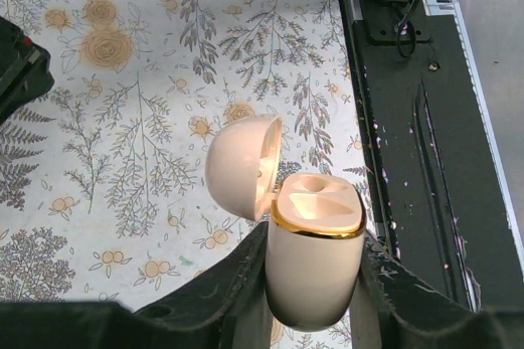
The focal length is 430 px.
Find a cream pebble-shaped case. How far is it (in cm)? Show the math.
Pixel: (314, 208)
Edges: (244, 118), (345, 310)
Span in pixels = √((345 − 244)² + (310 − 118)²) = 217 px
True span ≈ 5.1 cm
Distance from the camera = focal length × true span ÷ span in pixels = 430 × 5.1 ÷ 217 = 10.1 cm
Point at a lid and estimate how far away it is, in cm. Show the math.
Pixel: (242, 158)
Edges: (234, 214), (249, 116)
Span in pixels = √((249 − 234)² + (214 − 116)²) = 99 px
True span ≈ 2.2 cm
Distance from the camera = focal length × true span ÷ span in pixels = 430 × 2.2 ÷ 99 = 9.6 cm
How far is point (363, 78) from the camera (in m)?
0.447
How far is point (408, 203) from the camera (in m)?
0.411
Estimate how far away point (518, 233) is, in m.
0.423
